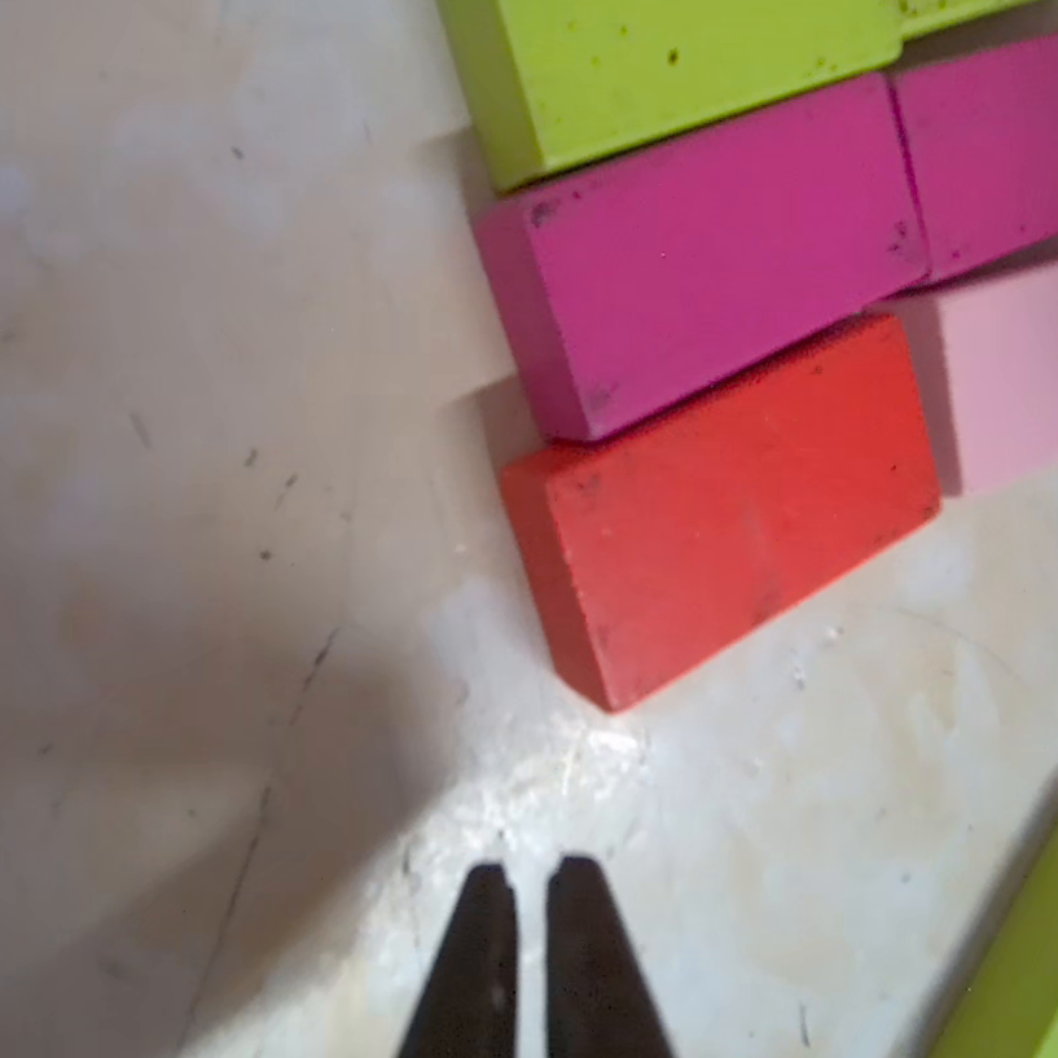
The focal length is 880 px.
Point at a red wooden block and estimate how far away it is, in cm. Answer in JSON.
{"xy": [681, 526], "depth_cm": 11.0}
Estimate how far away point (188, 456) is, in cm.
9.8
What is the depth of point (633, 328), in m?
0.10
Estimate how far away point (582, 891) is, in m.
0.09
